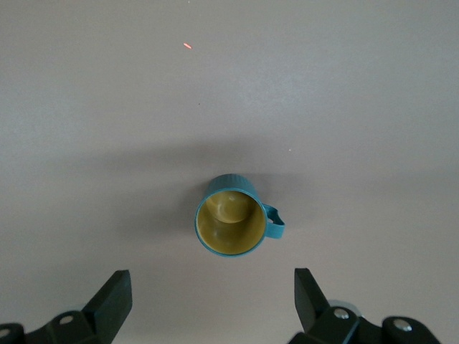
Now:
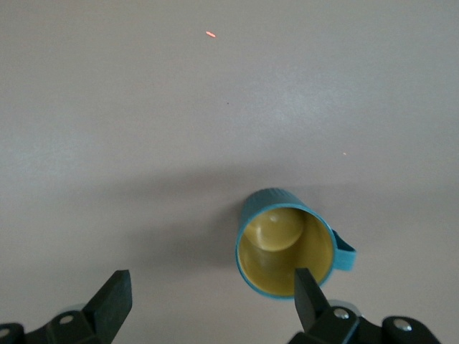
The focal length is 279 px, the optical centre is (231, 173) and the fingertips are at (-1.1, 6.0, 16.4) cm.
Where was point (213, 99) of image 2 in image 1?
[187, 99]
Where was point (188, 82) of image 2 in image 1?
[167, 84]
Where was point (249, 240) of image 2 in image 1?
[211, 213]
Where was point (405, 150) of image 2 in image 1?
[336, 150]
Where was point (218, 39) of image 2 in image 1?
[193, 50]
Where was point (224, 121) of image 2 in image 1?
[196, 118]
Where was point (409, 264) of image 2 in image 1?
[333, 237]
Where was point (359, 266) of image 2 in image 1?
[295, 236]
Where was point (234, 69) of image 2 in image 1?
[206, 76]
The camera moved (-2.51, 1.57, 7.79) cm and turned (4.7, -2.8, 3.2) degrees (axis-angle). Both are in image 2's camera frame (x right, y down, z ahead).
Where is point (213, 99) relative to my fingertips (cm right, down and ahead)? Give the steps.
Same point in image 1: (187, 99)
Lens distortion: small
With the camera's turn undone = (187, 99) rotated by (-4.7, 2.8, -3.2) degrees = (198, 126)
Shift in y = 126 - 99 = 27 px
Pixels from centre = 126 - 173 = -47 px
Depth = (focal length * move down - pixels from centre * move ahead) / shift = (279 * 1.57 - (-47) * 7.79) / 27 = (438.03 - (-366.13)) / 27 = 804.16 / 27 = 29.8 cm
Right of the camera = (x - centre x) * depth / focal length = (213 - 231) * 29.8 / 279 = -1.9 cm
Down from the camera = (y - centre y) * depth / focal length = (99 - 173) * 29.8 / 279 = -7.9 cm
Offset = (right, down, depth) - fingertips = (-1.9, -7.9, 29.8) - (-1.1, 6.0, 16.4) = (-0.8, -13.9, 13.4) cm
Would the fingertips close on that exact spot? no
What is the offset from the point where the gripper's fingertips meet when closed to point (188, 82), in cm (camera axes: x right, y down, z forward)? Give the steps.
Same point in image 1: (167, 84)
Lens distortion: small
With the camera's turn undone = (167, 84) rotated by (-4.7, 2.8, -3.2) degrees = (178, 113)
Shift in y = 113 - 82 = 31 px
Pixels from centre = 113 - 173 = -60 px
Depth = (focal length * move down - pixels from centre * move ahead) / shift = (279 * 1.57 - (-60) * 7.79) / 31 = (438.03 - (-467.4)) / 31 = 905.43 / 31 = 29.2 cm
Right of the camera = (x - centre x) * depth / focal length = (188 - 231) * 29.2 / 279 = -4.5 cm
Down from the camera = (y - centre y) * depth / focal length = (82 - 173) * 29.2 / 279 = -9.5 cm
Offset = (right, down, depth) - fingertips = (-4.5, -9.5, 29.2) - (-1.1, 6.0, 16.4) = (-3.4, -15.5, 12.8) cm
Would the fingertips close on that exact spot? no
